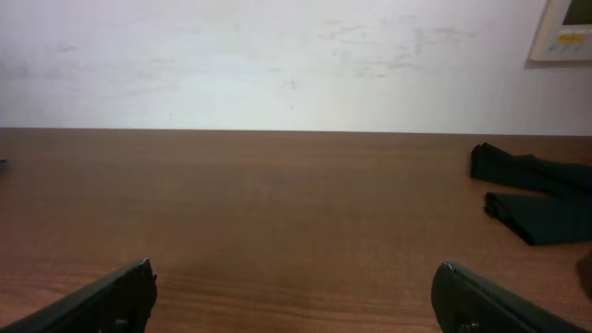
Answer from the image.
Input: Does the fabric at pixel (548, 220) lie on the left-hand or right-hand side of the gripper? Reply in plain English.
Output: Easy: right.
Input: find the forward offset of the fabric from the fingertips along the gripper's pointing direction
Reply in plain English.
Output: Around 0.225 meters to go.
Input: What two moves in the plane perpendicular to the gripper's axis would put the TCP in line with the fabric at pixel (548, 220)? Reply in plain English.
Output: Move 0.302 meters to the right and 0.135 meters down.
